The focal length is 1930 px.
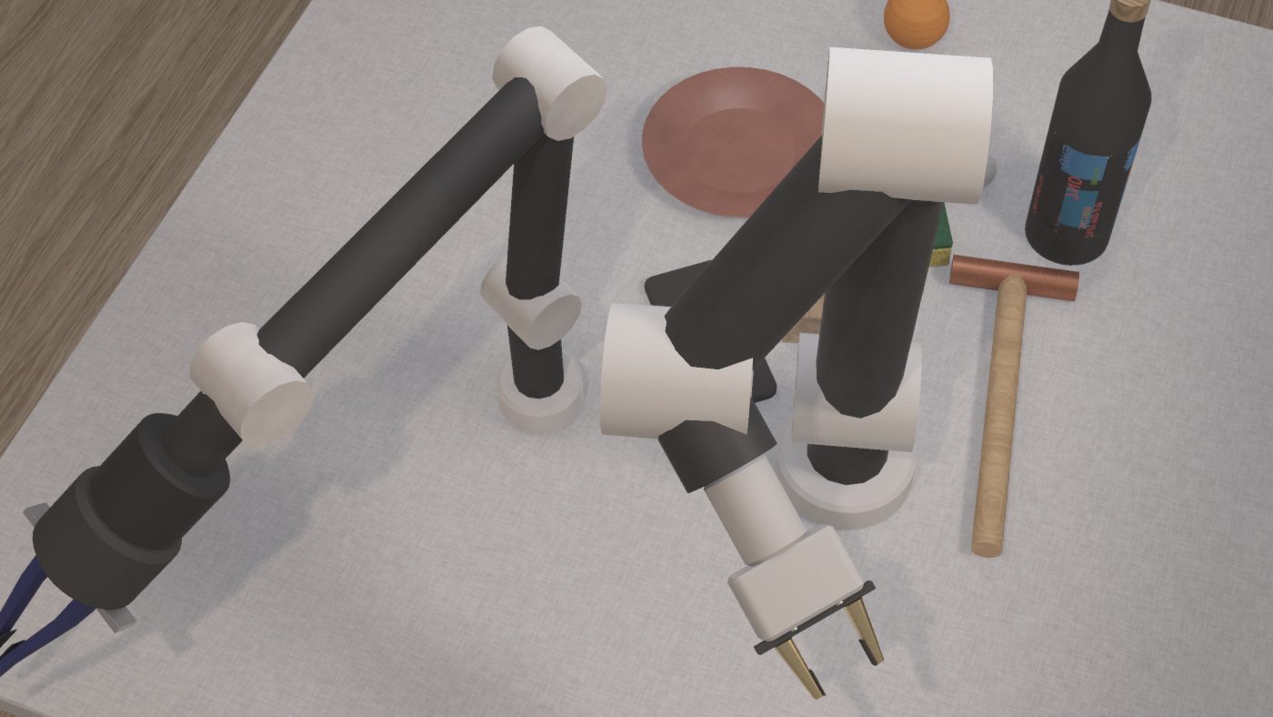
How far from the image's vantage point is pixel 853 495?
1555mm

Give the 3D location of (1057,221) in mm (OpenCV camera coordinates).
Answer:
(368, -120, 1684)

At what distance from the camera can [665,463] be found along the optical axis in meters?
1.61

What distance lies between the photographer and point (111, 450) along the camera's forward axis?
5.348ft

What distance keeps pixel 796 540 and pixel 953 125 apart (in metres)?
0.29

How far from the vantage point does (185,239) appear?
1757 mm

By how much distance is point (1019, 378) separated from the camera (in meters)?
1.66

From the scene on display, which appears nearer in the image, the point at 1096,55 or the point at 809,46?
the point at 1096,55

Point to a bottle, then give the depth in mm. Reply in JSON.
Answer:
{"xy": [1091, 143], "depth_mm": 1591}

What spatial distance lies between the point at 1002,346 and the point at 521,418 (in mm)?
415

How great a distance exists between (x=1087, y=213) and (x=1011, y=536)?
29.8 cm

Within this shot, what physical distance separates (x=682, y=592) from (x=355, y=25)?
0.70 metres

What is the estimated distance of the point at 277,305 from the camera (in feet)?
5.62

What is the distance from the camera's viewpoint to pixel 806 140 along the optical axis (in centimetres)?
180.1

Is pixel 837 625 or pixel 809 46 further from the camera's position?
pixel 809 46

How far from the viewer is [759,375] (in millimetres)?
1654

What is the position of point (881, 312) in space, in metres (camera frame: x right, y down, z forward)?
(0.165, -0.031, 1.296)

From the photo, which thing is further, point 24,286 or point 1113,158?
point 24,286

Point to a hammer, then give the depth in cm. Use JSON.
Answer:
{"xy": [1004, 378], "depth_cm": 162.8}
